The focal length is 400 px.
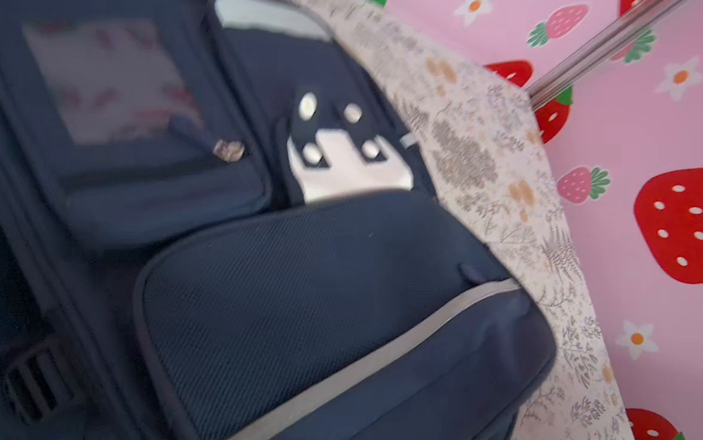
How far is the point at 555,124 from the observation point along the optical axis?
0.868 metres

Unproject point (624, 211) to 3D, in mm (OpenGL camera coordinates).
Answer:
(480, 7, -736)

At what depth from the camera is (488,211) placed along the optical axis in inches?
23.29

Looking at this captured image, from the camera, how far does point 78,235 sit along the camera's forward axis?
0.629 ft

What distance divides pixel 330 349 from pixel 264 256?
0.060 metres

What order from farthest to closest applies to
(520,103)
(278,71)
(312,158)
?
(520,103) > (278,71) > (312,158)

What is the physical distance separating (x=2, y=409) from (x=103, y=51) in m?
0.198

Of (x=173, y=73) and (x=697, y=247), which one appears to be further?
(x=697, y=247)

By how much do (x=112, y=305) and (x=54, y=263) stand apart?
0.032 meters

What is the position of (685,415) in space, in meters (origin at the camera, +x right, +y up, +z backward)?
(0.525, -0.287, -0.607)

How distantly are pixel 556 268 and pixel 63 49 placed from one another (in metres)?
0.668

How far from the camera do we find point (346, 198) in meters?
0.285

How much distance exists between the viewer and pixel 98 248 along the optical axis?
0.193 metres

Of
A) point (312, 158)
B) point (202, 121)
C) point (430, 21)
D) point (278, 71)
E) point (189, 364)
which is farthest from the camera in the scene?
point (430, 21)

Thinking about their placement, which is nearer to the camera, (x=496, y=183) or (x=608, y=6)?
(x=496, y=183)

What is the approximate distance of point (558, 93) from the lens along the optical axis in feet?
2.858

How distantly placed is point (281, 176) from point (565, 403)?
1.625ft

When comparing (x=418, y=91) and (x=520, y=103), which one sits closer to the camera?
(x=418, y=91)

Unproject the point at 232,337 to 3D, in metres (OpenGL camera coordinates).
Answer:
(-0.057, -0.053, -0.184)

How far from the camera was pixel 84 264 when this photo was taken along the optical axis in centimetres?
18.9

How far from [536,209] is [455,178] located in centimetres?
20.7

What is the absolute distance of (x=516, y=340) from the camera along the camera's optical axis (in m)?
0.240

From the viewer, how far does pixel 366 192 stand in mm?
309
